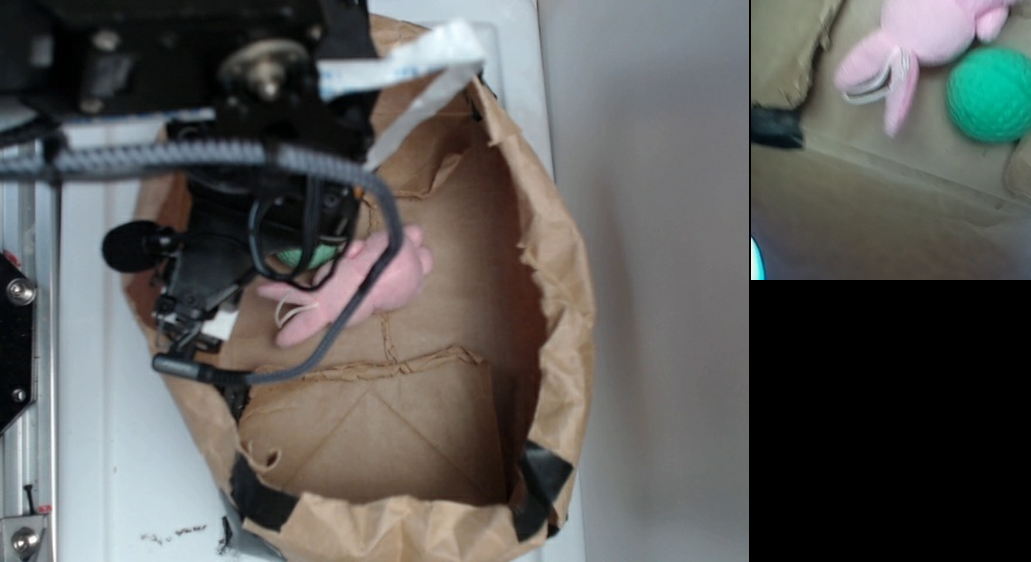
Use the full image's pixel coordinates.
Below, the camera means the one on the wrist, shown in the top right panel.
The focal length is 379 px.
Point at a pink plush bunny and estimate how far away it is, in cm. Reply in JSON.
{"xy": [942, 8], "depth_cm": 13.7}
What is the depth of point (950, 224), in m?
0.169
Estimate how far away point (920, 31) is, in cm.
13.9
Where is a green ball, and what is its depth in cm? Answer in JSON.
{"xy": [996, 95], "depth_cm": 13.9}
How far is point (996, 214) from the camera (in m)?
0.173
